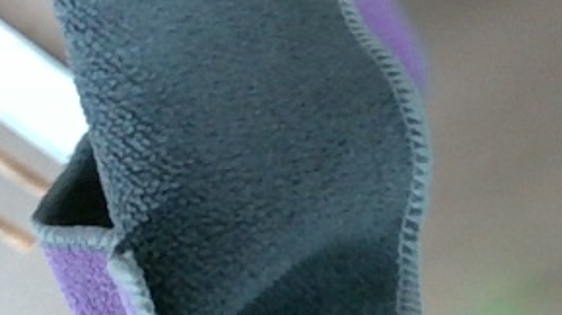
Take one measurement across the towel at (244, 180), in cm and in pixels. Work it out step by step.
True span ≈ 7.6 cm
Opposite edges: (59, 177), (427, 183)
Span in pixels = √((427 - 59)² + (183 - 177)²) = 368 px
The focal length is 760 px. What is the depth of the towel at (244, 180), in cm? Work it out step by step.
Distance = focal length · true span / span in pixels = 760 · 7.6 / 368 = 15.7 cm
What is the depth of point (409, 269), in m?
0.147
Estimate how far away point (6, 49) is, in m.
0.646
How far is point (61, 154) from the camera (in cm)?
71.2
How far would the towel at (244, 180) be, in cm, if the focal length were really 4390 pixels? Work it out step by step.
Distance = focal length · true span / span in pixels = 4390 · 7.6 / 368 = 90.7 cm
